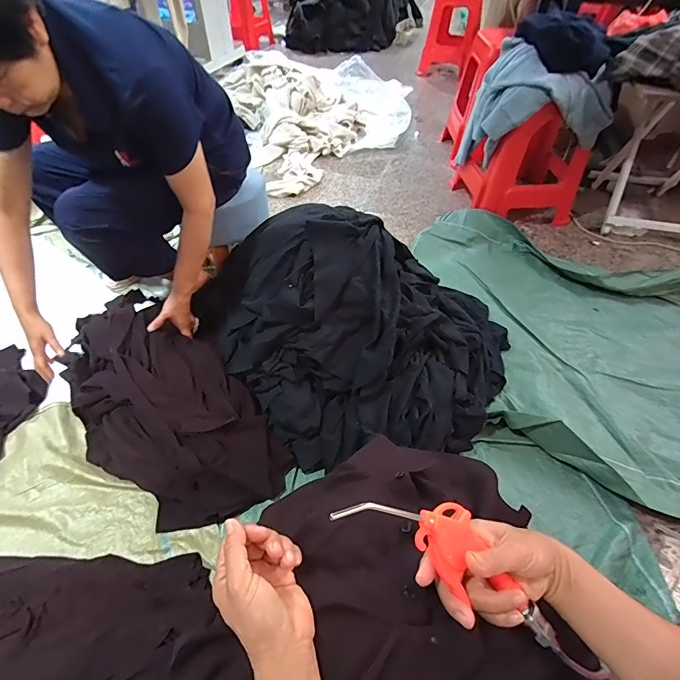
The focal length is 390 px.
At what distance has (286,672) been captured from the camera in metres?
0.308

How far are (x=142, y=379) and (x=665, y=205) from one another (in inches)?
84.99

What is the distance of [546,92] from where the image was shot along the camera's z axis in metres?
1.210

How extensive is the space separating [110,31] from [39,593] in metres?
1.002

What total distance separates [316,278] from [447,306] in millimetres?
444

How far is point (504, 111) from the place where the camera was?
1.267 m

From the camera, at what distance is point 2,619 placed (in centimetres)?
67.1

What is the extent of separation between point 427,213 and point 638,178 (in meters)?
0.994

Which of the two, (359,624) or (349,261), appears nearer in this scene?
(359,624)

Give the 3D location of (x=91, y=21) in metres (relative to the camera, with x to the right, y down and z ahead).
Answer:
(-0.410, -0.525, 0.646)

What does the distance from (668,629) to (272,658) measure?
0.349m

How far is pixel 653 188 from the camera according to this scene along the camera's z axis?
181.3cm

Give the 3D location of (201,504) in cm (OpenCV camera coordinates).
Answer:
(-29.8, 35.3, 84.2)

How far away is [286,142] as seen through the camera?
1.878m

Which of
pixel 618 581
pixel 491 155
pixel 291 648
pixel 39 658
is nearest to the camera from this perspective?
pixel 291 648

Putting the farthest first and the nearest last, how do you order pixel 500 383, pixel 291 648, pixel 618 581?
pixel 500 383, pixel 618 581, pixel 291 648

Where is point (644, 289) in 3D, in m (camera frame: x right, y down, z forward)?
(1.033, -0.171, 1.329)

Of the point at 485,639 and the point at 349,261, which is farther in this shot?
the point at 349,261

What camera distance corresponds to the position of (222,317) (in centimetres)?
99.6

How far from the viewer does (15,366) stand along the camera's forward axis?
1.068m

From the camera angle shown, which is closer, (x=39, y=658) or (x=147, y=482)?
(x=39, y=658)

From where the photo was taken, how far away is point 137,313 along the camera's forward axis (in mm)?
1043

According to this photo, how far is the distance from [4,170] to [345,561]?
100.6 centimetres
